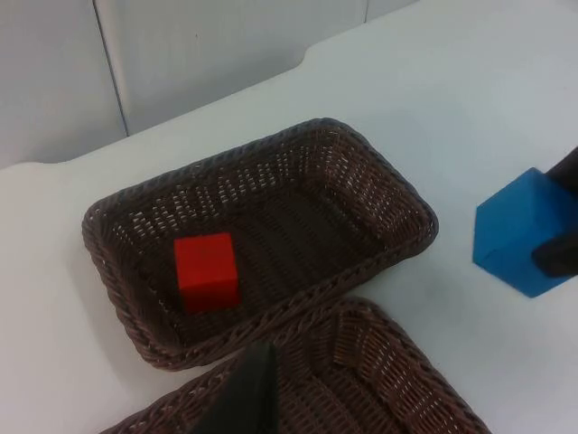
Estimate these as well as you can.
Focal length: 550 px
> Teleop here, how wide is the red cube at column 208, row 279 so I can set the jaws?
About 5.0 centimeters.
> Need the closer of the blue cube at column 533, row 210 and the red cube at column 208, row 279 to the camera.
The blue cube.
